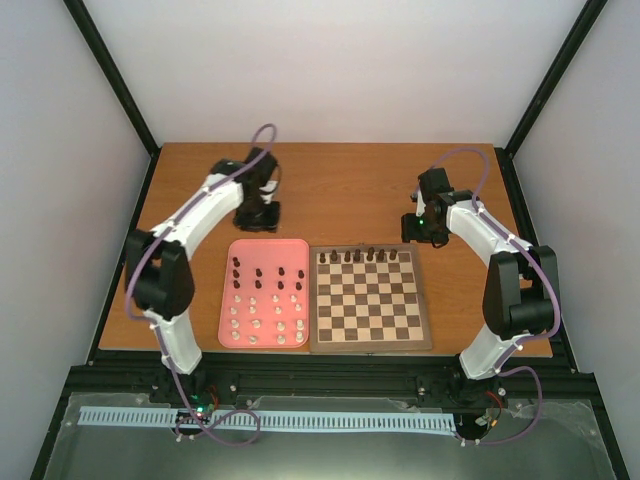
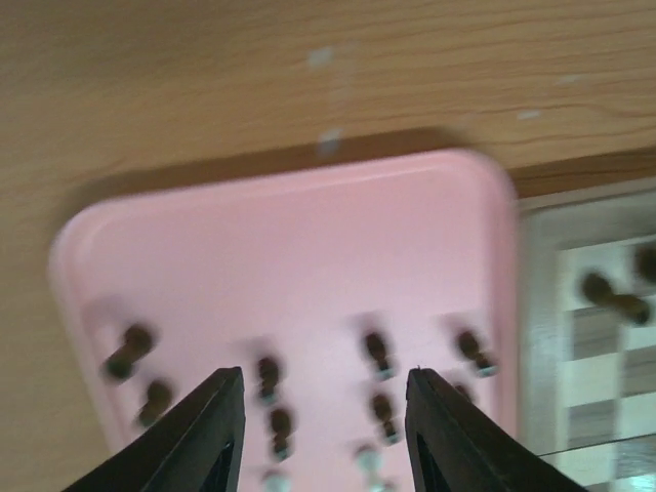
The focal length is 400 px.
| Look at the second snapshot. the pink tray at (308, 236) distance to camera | 20.2 centimeters |
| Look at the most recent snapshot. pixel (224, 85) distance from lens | 18.2 centimeters |
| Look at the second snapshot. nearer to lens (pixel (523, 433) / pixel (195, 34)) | pixel (195, 34) |
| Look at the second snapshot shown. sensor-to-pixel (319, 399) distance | 22.9 centimeters |
